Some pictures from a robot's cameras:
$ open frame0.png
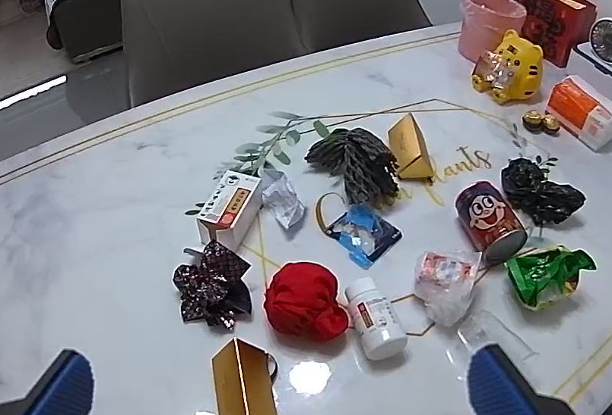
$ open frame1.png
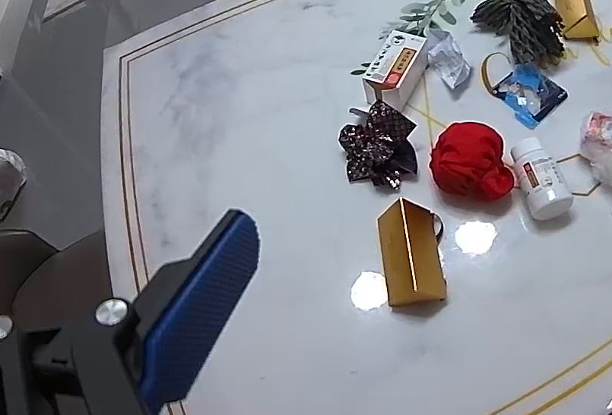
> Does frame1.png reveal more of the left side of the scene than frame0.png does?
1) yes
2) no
1)
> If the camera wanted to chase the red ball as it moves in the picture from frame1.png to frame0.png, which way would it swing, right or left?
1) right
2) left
2)
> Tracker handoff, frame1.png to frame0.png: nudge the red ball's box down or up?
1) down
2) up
1)
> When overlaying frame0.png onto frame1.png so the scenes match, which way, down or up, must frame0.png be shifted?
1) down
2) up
2)
